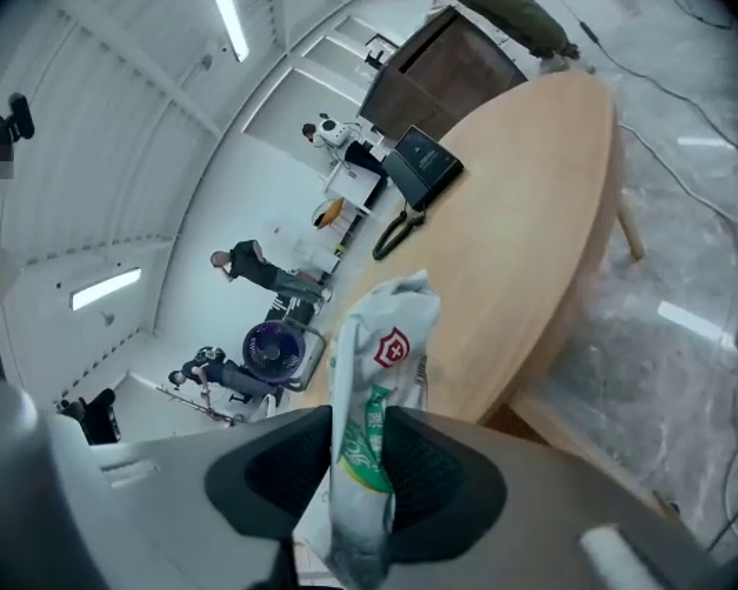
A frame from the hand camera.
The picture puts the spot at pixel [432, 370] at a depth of 0.6 feet.
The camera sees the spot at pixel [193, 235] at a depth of 9.1 feet.
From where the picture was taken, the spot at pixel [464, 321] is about 0.6 feet away.
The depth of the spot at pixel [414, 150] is 1.2 feet.
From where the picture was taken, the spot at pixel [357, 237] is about 9.5 feet away.
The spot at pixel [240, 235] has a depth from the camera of 9.8 feet.
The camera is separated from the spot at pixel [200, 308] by 10.2 feet.
